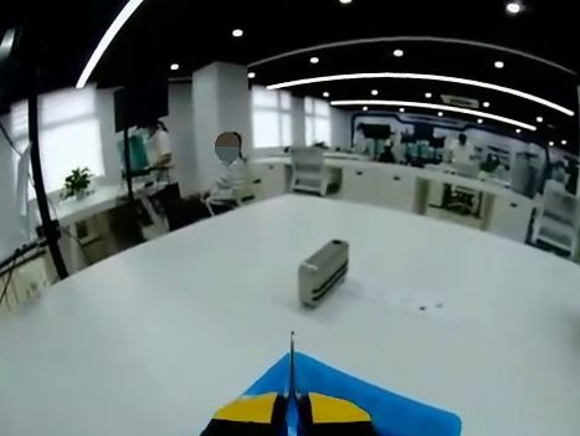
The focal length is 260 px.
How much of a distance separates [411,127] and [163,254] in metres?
6.11

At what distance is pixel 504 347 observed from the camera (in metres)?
0.24

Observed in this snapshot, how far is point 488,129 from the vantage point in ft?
13.96

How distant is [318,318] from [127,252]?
53.6cm

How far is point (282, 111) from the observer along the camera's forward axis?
590.9 centimetres

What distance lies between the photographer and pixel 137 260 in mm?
544

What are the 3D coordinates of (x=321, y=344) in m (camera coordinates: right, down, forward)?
(0.038, 0.152, 0.290)

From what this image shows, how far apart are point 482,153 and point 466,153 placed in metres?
0.46

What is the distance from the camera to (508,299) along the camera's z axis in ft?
1.14

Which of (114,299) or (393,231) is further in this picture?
(393,231)

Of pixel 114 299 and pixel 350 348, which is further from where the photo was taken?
pixel 114 299

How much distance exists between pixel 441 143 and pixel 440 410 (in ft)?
19.18

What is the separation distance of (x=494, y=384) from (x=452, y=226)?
652 millimetres

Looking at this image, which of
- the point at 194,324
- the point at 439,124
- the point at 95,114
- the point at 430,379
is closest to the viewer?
the point at 430,379

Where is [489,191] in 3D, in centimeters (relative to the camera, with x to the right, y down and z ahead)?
(184.9, -34.5, 193.7)

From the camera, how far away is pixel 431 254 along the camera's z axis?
1.769 feet

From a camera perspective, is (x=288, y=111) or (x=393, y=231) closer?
(x=393, y=231)

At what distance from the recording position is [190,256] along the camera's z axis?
1.814ft

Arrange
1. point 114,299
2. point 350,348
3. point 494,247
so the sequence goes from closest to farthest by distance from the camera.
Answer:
point 350,348, point 114,299, point 494,247

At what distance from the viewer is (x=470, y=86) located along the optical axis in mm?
3718

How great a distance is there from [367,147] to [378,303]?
556.0 centimetres

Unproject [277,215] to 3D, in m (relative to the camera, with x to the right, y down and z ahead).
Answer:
(-0.039, -0.008, 0.840)

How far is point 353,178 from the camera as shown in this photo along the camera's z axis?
8.757 ft
